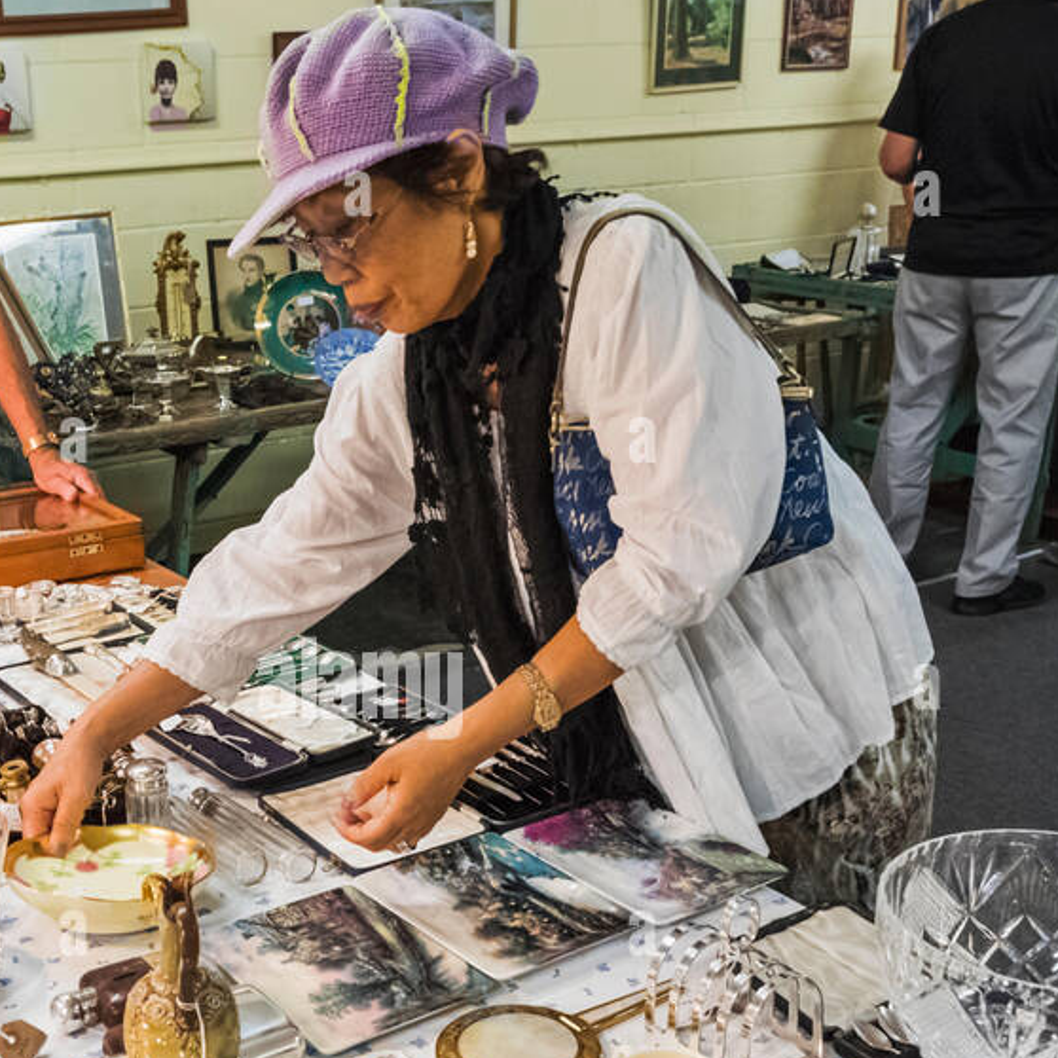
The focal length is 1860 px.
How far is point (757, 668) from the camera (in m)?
1.638
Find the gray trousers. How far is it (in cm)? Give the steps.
Location: (1002, 404)
Endpoints: (958, 590), (986, 275)
Apparent span = √((986 - 958)² + (590 - 275)²) = 316 px
Actual span ≈ 69.6 cm
Depth = focal length · actual span / apparent span = 1860 · 69.6 / 316 = 409.7 cm
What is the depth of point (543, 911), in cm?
149.1
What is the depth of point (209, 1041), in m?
1.266
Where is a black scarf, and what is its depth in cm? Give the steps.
Location: (522, 495)
Endpoints: (516, 196), (571, 797)
Apparent span = √((571 - 516)² + (797 - 196)²) = 604 px
Actual span ≈ 53.0 cm
Depth = focal length · actual span / apparent span = 1860 · 53.0 / 604 = 163.2 cm
